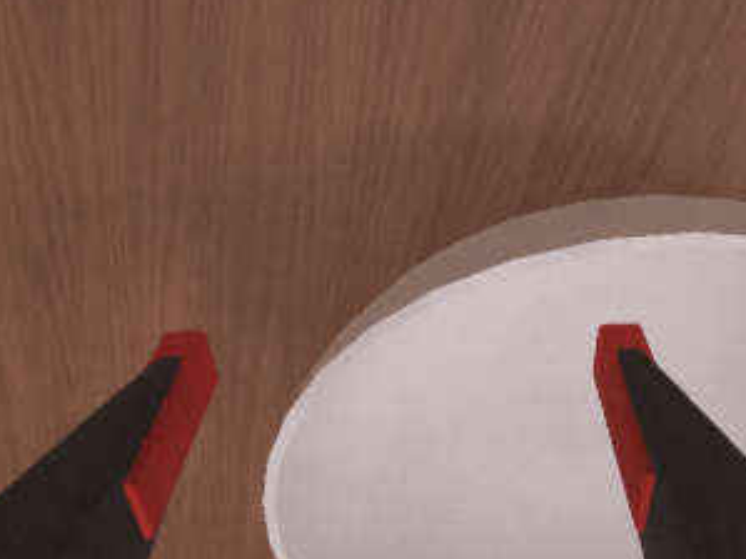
1. How far are you from the bowl at (x=512, y=470)? Measure from the fingertips.
140 millimeters.
2. Am I to the right of point (x=3, y=275), meaning I should slide left? True or false?
True.
3. With 200 millimeters more along my pointing direction, would I still be short of point (x=3, y=275)? True or false?
False.
